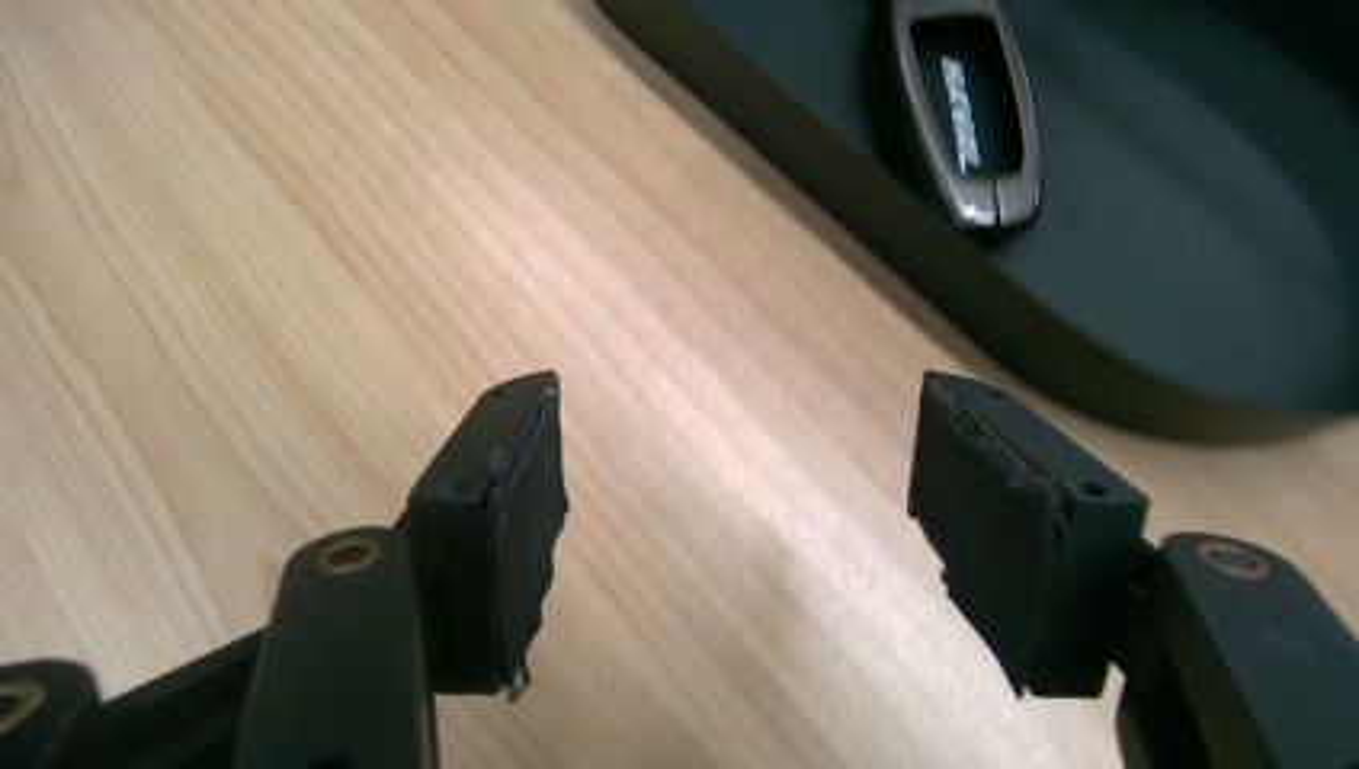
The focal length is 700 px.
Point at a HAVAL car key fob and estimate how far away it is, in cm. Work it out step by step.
Location: (950, 78)
Edge pixels: (882, 120), (1032, 105)
Size in the image = √((1032 - 882)² + (120 - 105)²) = 151 px
Physical size ≈ 3.9 cm
Depth = focal length × physical size / size in the image = 700 × 3.9 / 151 = 18.1 cm
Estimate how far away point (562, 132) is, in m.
0.205
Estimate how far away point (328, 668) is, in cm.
5.3
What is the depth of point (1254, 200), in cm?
19.8
